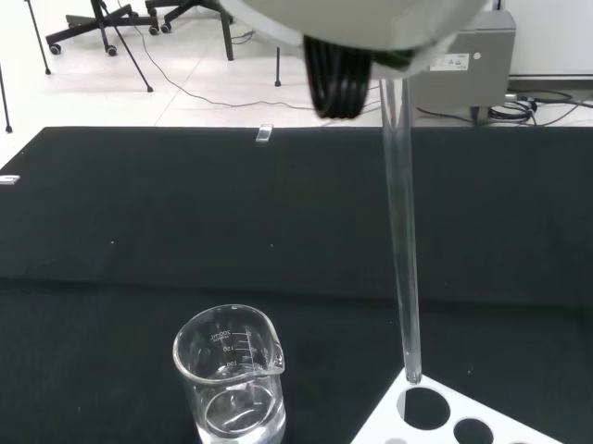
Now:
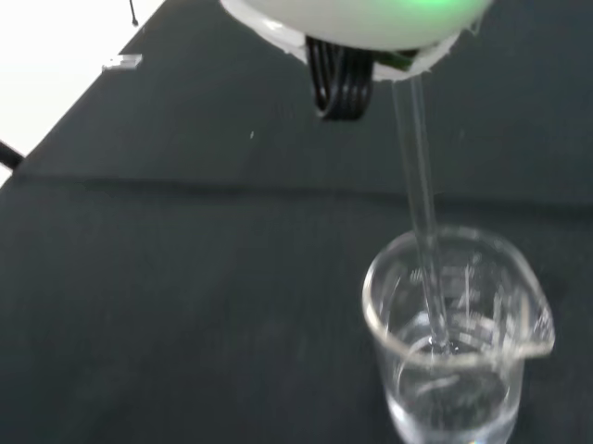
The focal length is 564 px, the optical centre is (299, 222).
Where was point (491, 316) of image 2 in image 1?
[263, 365]
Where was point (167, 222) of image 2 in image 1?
[35, 312]
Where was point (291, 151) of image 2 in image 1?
[144, 255]
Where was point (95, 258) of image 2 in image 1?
out of view
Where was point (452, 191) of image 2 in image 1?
[261, 284]
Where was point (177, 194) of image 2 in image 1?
[46, 290]
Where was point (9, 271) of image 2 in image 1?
out of view
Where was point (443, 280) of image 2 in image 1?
[233, 341]
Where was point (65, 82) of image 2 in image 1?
out of view
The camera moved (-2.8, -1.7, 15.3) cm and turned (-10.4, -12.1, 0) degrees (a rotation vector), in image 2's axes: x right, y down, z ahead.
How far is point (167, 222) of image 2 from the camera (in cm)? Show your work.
Same point in image 1: (35, 312)
Lens distortion: small
Corrected for the turn = (35, 312) rotated by (10.4, 12.1, 0) degrees = (171, 206)
Disparity in y = 206 − 222 = -16 px
Pixels from centre = 206 − 222 = -16 px
Depth = (focal length × move down − pixels from centre × move ahead) / disparity = (564 × (-1.7) − (-16) × 15.3) / (-16) = (-958.8 − (-244.8)) / (-16) = -714 / (-16) = 44.6 cm
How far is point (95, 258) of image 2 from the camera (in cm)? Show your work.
Same point in image 1: out of view, so can't triangulate
Depth ≈ 43.0 cm
